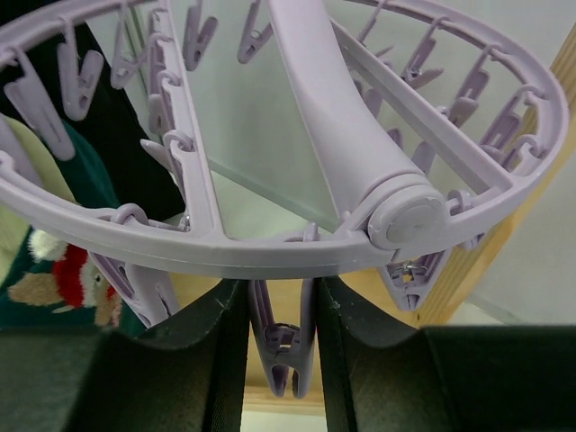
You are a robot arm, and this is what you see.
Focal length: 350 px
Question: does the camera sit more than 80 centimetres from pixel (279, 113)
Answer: Nope

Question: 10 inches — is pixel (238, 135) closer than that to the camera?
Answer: Nope

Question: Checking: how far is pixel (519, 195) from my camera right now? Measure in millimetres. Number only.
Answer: 118

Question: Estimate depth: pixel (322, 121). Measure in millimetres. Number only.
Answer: 121

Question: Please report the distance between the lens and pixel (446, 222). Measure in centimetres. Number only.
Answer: 11

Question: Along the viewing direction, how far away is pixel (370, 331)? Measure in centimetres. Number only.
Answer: 7

